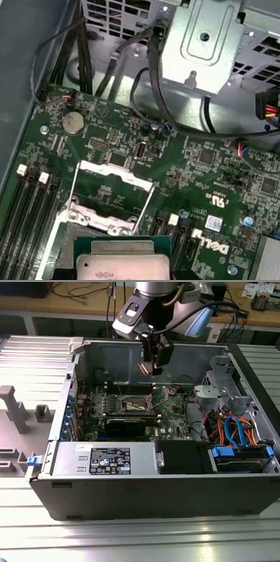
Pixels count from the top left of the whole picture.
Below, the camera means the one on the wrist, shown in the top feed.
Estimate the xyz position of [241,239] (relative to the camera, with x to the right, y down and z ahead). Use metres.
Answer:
(0.086, 0.086, 0.306)

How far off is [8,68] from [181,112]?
17.1cm

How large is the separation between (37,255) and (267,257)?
7.68 inches

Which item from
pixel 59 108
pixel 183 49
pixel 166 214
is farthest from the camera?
pixel 59 108

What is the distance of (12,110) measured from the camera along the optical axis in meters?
0.253

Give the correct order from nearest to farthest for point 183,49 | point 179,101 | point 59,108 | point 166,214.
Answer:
point 183,49 → point 166,214 → point 59,108 → point 179,101

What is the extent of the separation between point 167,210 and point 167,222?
0.042ft

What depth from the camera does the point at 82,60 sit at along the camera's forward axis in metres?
0.320

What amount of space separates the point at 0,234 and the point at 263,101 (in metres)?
0.246

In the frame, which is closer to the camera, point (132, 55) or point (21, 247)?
point (21, 247)

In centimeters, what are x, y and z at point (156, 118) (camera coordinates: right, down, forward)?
(1.4, -1.9, 31.2)

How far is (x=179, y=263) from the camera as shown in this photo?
294 millimetres

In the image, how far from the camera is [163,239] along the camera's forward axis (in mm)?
157

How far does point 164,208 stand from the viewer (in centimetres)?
30.3

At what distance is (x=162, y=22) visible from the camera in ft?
0.872

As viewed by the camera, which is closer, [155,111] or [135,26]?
[135,26]

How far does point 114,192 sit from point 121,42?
14.5 centimetres

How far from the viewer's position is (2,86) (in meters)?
0.214

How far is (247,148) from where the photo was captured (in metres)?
0.300

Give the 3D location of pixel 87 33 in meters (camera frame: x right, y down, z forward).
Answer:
(-0.051, -0.103, 0.320)

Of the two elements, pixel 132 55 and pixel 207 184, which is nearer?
pixel 207 184

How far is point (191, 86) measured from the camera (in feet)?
0.765

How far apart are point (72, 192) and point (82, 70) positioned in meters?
0.116
